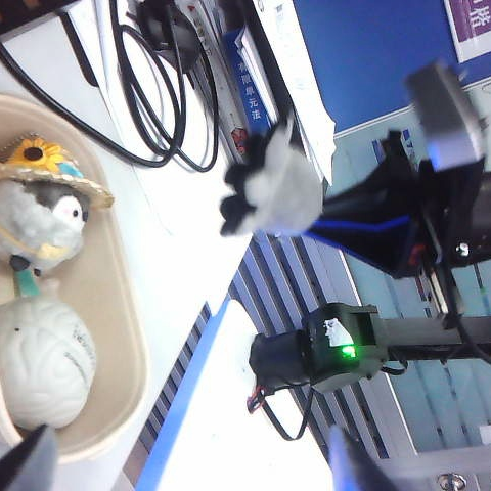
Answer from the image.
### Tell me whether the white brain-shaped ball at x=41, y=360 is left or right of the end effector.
Left

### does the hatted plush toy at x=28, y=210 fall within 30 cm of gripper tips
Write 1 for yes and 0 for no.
1

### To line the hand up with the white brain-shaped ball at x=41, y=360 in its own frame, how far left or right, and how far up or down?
Left by 8.3 cm and down by 7.3 cm

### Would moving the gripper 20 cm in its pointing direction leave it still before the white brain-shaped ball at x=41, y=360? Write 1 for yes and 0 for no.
0

